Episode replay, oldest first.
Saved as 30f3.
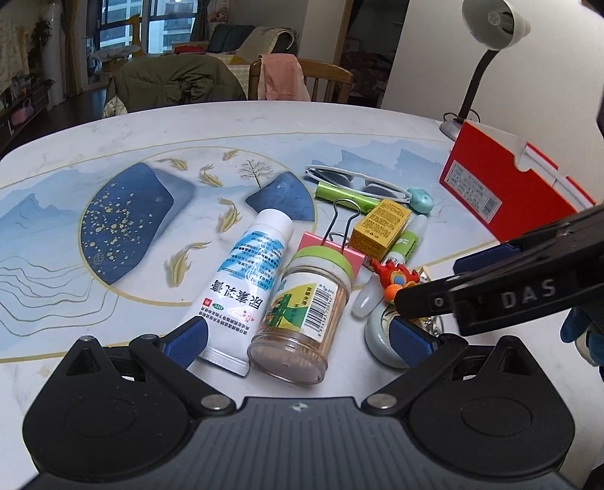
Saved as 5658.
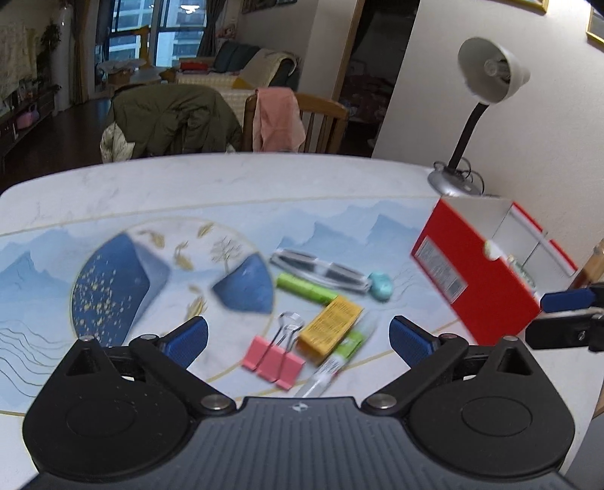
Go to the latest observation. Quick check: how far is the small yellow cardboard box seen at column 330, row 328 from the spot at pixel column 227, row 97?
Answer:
Around 176.4 centimeters.
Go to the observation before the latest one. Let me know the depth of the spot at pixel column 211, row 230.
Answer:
The camera is 24.3 centimeters from the spot at pixel column 211, row 230.
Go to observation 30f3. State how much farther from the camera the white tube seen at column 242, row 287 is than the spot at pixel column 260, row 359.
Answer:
Estimated 3.4 centimeters.
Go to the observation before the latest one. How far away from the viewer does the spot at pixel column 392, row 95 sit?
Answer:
Maybe 108.9 centimeters.
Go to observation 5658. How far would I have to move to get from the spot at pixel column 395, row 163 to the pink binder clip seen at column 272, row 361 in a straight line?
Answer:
Roughly 65.5 centimeters in a straight line.
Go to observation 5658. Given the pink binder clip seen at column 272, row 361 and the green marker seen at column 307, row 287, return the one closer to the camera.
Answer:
The pink binder clip is closer.
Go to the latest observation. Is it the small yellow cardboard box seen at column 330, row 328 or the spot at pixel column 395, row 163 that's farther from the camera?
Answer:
That would be the spot at pixel column 395, row 163.
